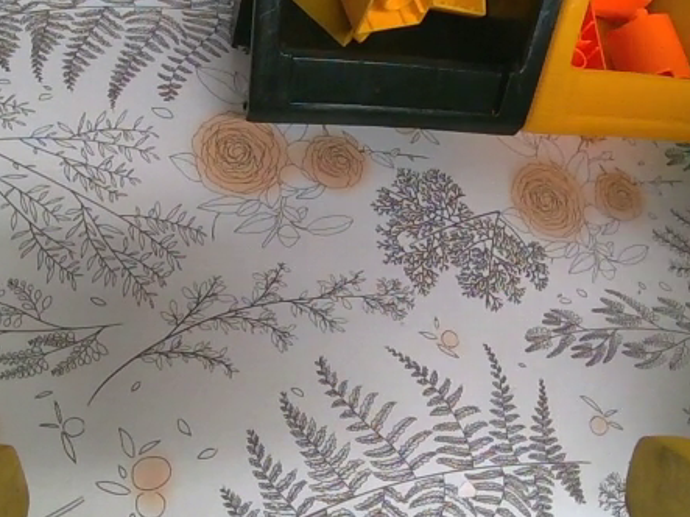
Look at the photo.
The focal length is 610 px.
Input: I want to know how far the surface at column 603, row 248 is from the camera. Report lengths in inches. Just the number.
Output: 11.6
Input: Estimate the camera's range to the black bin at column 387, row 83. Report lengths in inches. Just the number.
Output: 9.4
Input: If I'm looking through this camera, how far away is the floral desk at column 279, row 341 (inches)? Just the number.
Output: 9.1
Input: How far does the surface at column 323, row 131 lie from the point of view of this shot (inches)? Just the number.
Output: 10.6
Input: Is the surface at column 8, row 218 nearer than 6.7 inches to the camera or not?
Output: No
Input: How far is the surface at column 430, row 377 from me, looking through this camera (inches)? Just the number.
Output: 9.7
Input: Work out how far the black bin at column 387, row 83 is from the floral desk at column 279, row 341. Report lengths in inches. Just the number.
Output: 4.3
